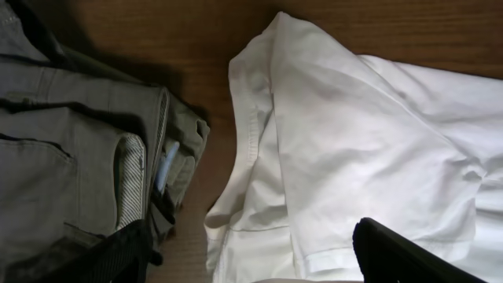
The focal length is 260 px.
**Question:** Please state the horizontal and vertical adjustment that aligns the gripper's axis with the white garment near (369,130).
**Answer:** 11.3 centimetres to the right / 2.7 centimetres down

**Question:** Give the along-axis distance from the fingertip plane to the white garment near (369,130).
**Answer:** 15.6 centimetres

